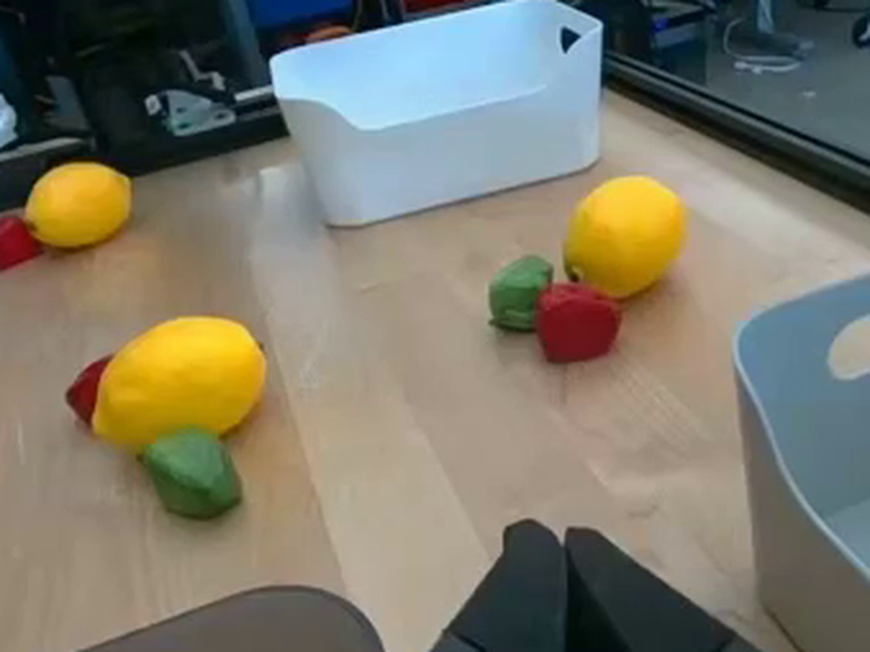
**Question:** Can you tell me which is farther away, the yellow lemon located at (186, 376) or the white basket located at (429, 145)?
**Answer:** The white basket

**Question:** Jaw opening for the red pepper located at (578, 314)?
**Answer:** Roughly 34 millimeters

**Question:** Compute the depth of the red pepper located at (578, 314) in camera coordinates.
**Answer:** Roughly 342 millimeters

